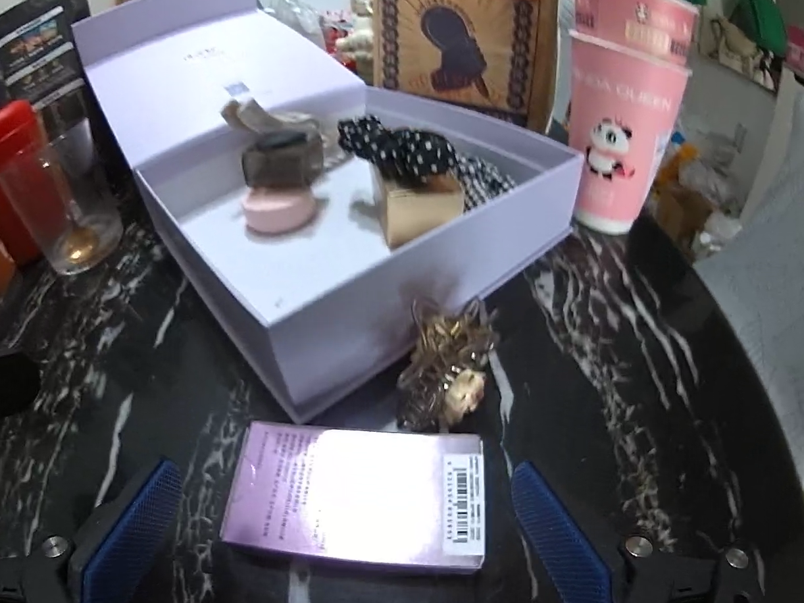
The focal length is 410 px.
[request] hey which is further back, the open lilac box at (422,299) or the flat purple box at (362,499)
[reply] The open lilac box
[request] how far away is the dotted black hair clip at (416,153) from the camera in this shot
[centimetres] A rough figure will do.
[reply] 19 cm
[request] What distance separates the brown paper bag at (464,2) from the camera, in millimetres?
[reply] 228 mm
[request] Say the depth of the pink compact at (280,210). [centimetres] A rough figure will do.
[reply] 25 cm
